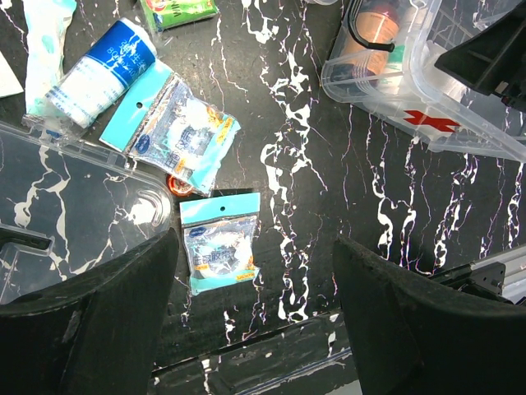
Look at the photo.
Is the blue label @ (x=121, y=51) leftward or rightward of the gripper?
left
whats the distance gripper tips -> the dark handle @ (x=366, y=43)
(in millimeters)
186mm
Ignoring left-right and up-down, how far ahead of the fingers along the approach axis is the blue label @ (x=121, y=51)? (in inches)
5.5in
